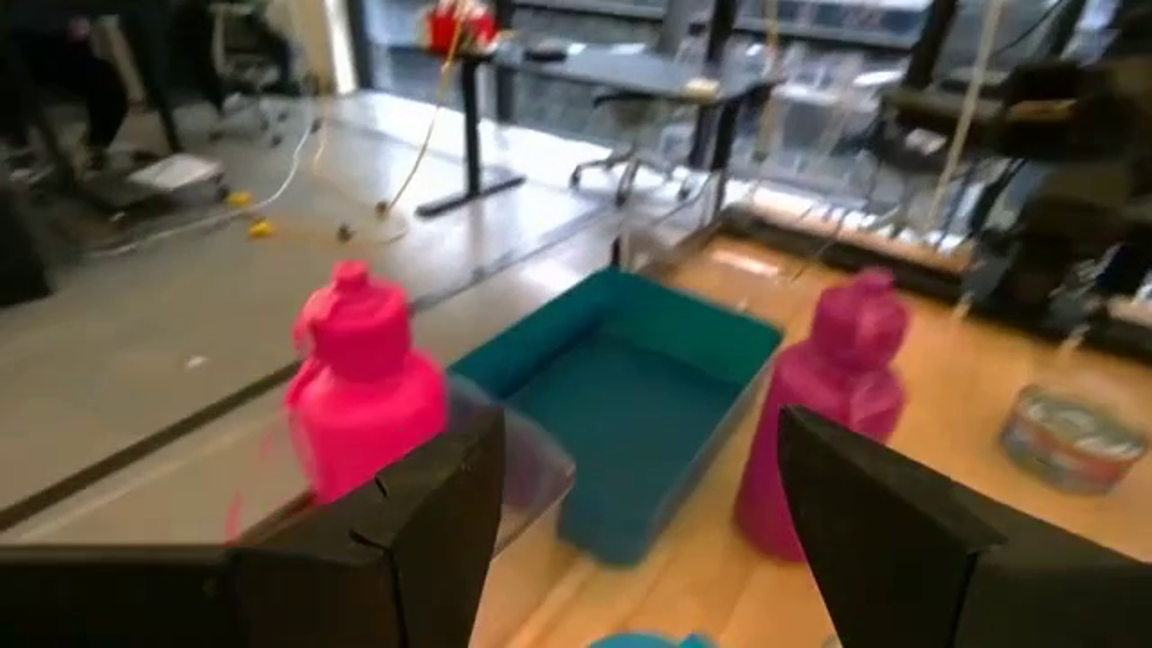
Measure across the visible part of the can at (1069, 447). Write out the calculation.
Physical size ≈ 6.5 cm
Edges: (1052, 483), (1090, 407)
Size in pixels = sqrt((1090 - 1052)^2 + (483 - 407)^2) = 85 px
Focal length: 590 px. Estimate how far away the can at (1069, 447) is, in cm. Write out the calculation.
Distance = focal length * physical size / size in pixels = 590 * 6.5 / 85 = 45.1 cm
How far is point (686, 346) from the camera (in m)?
0.530
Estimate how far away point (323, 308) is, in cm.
26.1
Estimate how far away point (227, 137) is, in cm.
344.4
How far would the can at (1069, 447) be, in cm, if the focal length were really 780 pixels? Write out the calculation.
Distance = focal length * physical size / size in pixels = 780 * 6.5 / 85 = 59.6 cm
